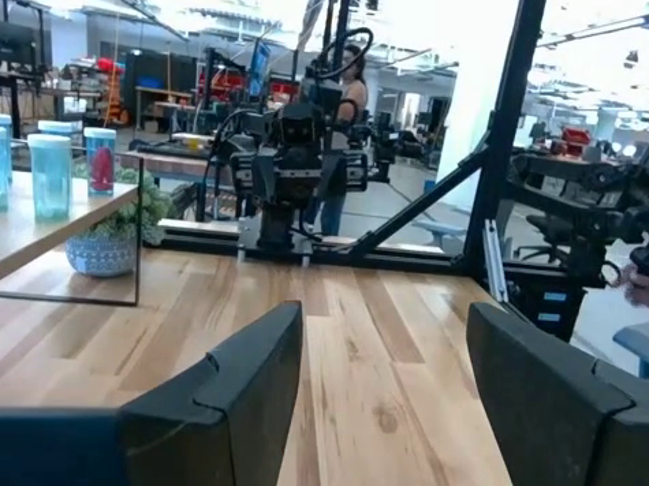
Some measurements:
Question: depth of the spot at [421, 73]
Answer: Around 421 cm.

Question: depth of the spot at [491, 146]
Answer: Around 73 cm.

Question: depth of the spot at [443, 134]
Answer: Around 432 cm.

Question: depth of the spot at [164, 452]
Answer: Around 4 cm.

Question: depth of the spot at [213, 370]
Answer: Around 7 cm.

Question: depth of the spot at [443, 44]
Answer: Around 411 cm.

